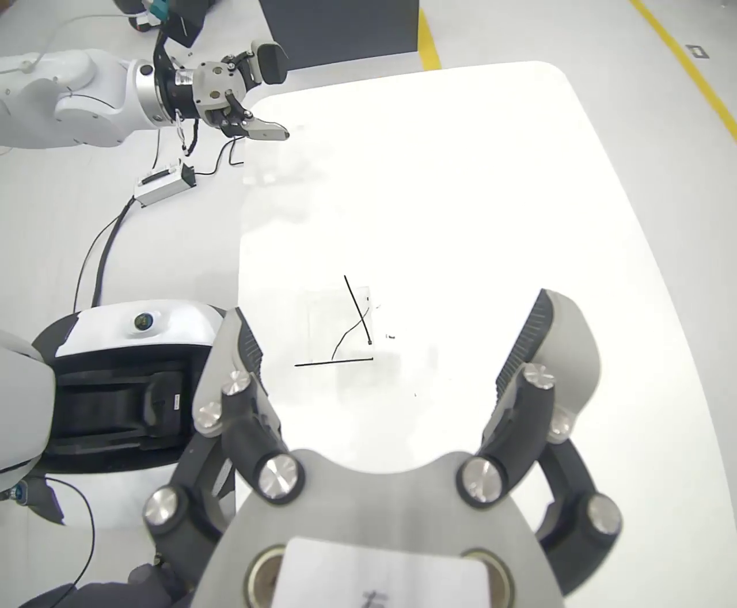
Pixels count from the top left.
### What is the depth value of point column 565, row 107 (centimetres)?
Point column 565, row 107 sits about 45.5 centimetres away.

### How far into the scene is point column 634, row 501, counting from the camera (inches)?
Depth: 11.3 inches.

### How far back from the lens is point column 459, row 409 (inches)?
Maybe 13.0 inches.

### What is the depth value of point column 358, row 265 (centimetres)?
Looks like 39.5 centimetres.

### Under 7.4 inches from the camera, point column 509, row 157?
No.

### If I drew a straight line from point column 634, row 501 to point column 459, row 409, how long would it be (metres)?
0.220 metres or so.

